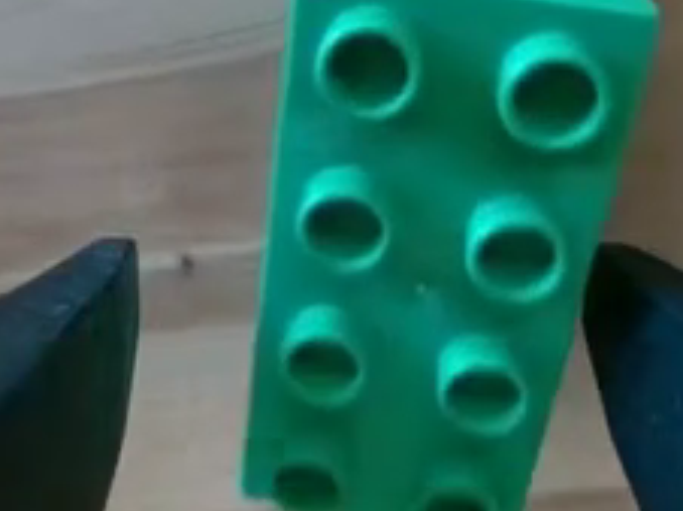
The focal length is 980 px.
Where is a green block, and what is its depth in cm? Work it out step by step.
Position in the image: (469, 55)
Edges: (270, 208), (587, 257)
Apparent span = √((587 - 270)² + (257 - 208)²) = 321 px
Real span ≈ 2.9 cm
Distance from the camera = focal length · real span / apparent span = 980 · 2.9 / 321 = 8.9 cm
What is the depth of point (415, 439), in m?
0.101
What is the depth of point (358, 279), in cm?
9.4
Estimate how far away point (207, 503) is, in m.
0.140
